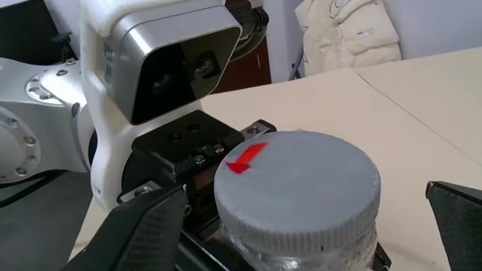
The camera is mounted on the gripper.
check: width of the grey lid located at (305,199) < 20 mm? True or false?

False

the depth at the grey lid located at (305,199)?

98 mm, roughly.

